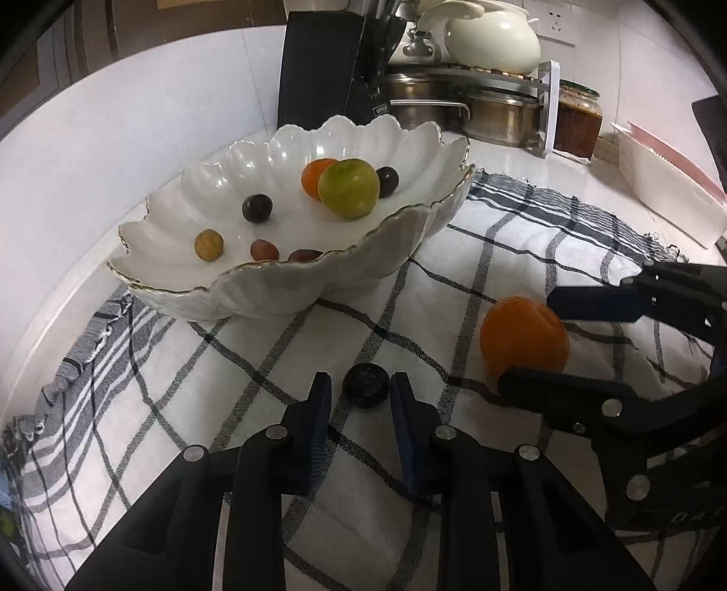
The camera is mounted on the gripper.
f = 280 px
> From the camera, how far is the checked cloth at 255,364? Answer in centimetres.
15.0
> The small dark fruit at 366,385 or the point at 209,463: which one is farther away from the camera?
small dark fruit at 366,385
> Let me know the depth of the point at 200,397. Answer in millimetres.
138
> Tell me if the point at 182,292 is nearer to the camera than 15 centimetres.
yep
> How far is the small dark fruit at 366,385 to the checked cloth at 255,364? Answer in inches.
2.7
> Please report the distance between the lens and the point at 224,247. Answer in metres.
0.221
